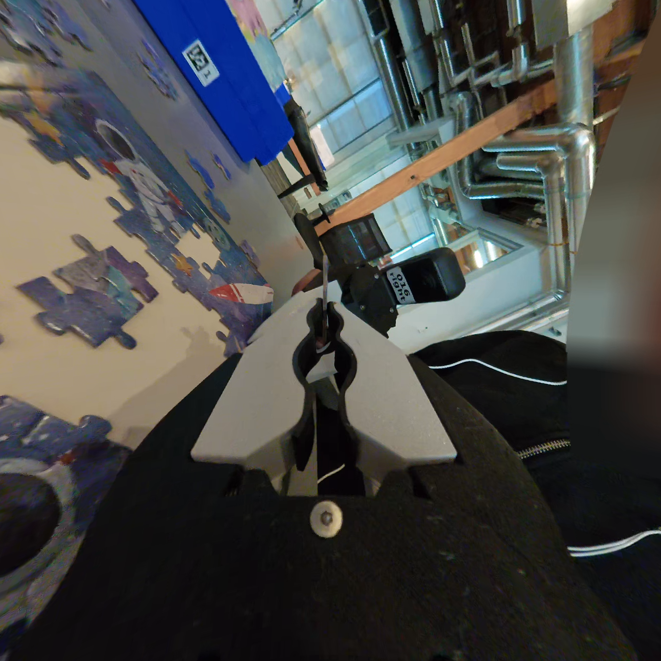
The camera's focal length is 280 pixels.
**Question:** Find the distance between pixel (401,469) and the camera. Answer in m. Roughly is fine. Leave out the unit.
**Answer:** 0.06

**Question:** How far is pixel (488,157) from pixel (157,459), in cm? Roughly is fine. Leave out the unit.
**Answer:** 452

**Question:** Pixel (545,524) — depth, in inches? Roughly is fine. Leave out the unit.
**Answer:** 2

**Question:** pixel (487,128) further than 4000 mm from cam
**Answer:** No

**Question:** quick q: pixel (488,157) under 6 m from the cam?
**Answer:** Yes

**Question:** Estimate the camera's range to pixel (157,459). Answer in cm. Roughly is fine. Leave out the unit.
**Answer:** 6

